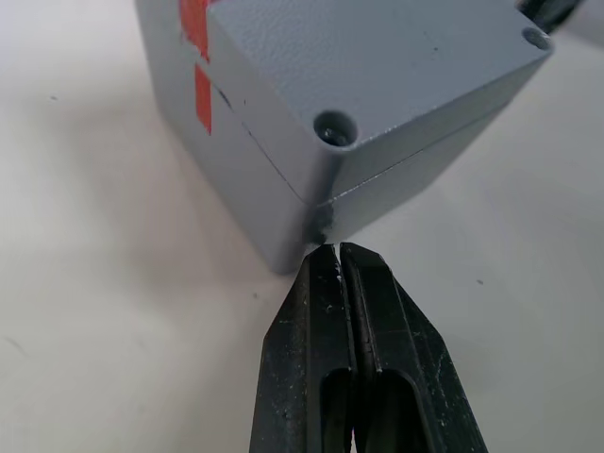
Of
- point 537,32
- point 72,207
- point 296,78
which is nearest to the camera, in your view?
point 296,78

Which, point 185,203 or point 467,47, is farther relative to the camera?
point 185,203

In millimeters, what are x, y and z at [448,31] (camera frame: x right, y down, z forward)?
(31, -42, 79)

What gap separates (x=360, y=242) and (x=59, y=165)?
0.313ft

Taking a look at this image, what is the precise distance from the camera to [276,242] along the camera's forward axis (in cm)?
9.0

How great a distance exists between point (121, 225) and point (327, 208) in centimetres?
6.6

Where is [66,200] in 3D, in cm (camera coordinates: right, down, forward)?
(-6.9, -0.7, 10.7)

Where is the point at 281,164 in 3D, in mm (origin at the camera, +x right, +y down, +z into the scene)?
(-4, -11, 70)

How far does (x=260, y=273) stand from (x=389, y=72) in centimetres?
6.5

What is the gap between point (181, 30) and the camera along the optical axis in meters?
0.079

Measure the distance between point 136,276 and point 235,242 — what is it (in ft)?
0.095

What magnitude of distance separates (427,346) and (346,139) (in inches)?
1.47

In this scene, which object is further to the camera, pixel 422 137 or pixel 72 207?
pixel 72 207

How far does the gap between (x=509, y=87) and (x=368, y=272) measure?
0.176 feet

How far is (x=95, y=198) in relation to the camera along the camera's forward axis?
0.109m

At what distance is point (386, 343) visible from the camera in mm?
61

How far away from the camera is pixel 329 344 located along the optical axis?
0.199 feet

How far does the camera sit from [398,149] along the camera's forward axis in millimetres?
74

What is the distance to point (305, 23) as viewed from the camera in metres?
0.067

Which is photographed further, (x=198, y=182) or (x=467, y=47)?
(x=198, y=182)

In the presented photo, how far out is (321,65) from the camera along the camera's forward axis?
0.063 m

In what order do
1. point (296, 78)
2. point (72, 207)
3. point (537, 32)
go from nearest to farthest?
point (296, 78) < point (537, 32) < point (72, 207)

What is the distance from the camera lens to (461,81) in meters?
0.075
